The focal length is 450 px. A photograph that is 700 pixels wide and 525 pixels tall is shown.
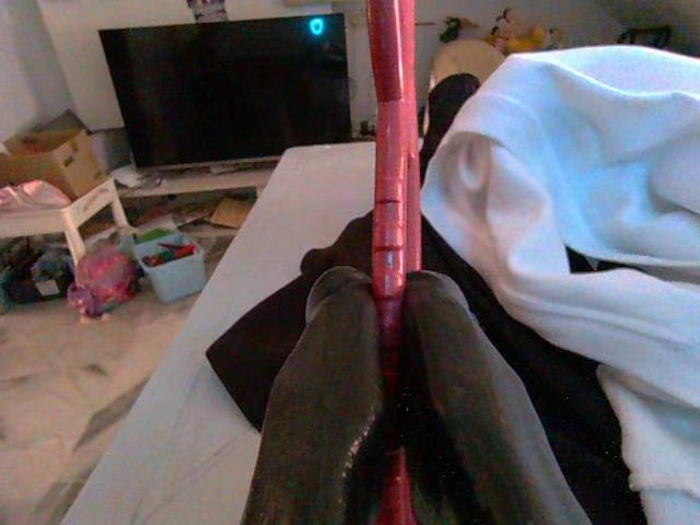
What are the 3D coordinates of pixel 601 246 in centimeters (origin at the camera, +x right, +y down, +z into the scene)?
(12.8, -0.8, 22.9)

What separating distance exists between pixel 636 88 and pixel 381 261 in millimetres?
224

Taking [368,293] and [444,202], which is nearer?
[368,293]

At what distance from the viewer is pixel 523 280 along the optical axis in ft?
0.638

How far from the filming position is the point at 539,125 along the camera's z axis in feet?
0.751

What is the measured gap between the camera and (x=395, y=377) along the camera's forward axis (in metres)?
0.077

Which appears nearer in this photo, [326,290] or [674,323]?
[326,290]

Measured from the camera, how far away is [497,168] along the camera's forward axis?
229mm

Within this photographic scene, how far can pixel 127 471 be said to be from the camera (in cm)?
19.6

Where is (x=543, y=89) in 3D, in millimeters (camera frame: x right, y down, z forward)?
(97, -88, 224)

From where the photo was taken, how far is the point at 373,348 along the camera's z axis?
0.218 feet

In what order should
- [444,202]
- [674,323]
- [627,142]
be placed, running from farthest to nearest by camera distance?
1. [444,202]
2. [627,142]
3. [674,323]

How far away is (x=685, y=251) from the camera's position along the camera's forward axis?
199 millimetres

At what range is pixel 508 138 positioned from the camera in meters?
0.229

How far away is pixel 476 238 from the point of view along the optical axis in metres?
0.241

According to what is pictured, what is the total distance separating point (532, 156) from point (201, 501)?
0.225 meters

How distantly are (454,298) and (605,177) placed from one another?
196 mm

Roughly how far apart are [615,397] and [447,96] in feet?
0.908

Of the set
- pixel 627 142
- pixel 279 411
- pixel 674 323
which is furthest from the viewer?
pixel 627 142

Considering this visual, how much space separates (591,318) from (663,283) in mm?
29

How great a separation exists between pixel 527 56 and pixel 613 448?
0.189 metres

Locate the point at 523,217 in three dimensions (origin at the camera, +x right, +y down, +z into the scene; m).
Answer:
(0.083, -0.022, 0.217)
